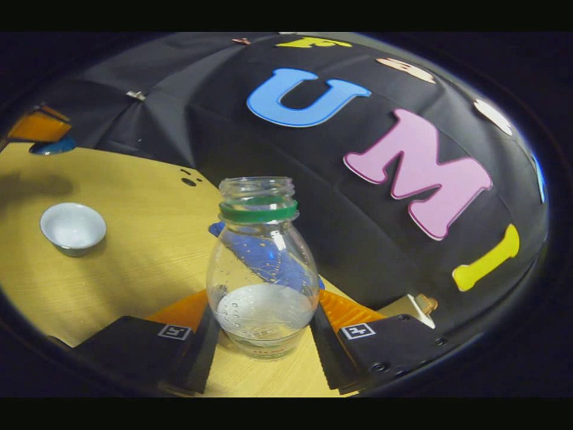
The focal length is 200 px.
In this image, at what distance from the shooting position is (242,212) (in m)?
0.082

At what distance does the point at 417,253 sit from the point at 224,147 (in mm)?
658

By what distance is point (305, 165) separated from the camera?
1.665 ft

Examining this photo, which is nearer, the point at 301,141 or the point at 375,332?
the point at 375,332

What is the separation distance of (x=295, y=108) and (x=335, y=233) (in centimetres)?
41.0

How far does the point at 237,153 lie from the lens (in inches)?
20.81

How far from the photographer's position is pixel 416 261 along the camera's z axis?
42.6cm

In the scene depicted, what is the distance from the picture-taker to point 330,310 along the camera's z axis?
0.337ft

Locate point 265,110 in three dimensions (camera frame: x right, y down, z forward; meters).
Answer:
(-0.049, -0.332, 0.451)

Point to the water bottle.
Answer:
(261, 275)

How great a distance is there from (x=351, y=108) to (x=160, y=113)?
1.921 feet

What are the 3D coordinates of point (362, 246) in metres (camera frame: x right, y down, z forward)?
(0.208, 0.095, 0.483)

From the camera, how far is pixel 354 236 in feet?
1.598

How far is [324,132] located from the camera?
1.551 feet

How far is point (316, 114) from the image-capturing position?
1.500 feet

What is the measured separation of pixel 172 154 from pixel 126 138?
24.3 centimetres

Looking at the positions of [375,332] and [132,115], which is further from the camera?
[132,115]

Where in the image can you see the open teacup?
(73,227)
